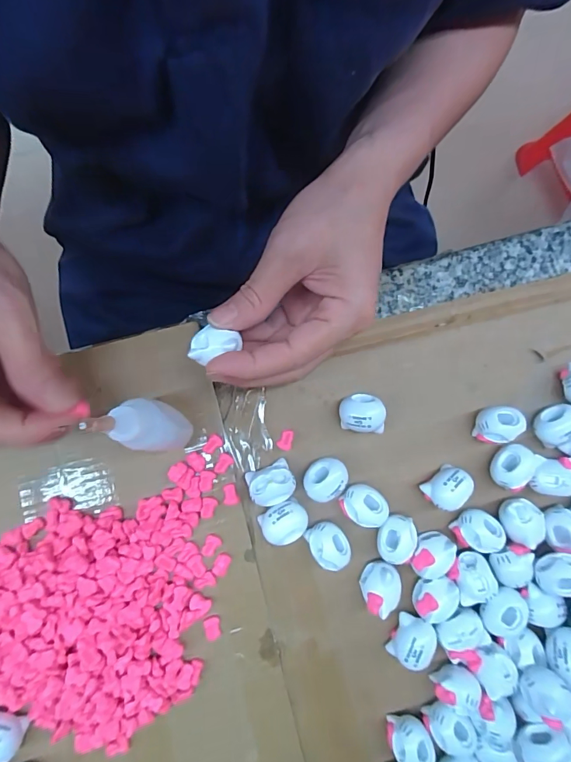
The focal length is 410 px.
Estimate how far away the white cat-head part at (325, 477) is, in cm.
23.5
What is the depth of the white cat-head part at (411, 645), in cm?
22.5
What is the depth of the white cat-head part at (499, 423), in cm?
24.0
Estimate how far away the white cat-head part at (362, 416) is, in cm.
24.0
